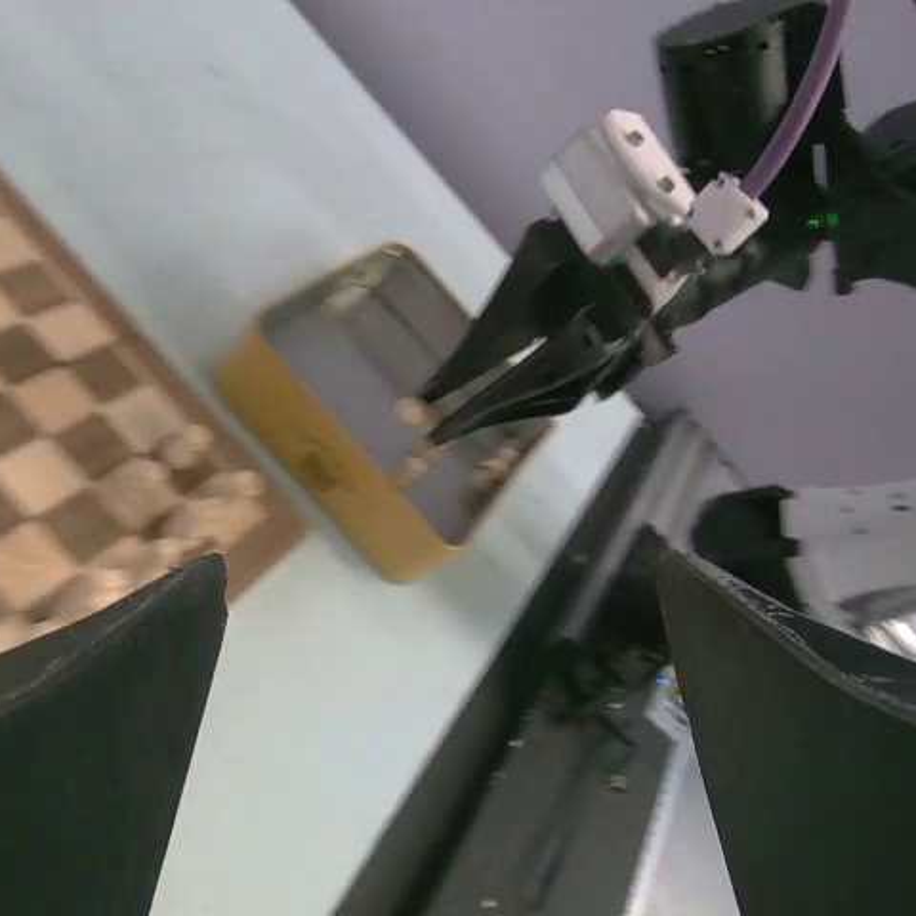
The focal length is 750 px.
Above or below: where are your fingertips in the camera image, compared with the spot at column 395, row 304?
Below

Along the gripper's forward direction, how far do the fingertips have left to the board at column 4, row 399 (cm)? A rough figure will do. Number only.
16

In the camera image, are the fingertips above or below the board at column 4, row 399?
Below

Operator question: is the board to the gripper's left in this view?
Yes

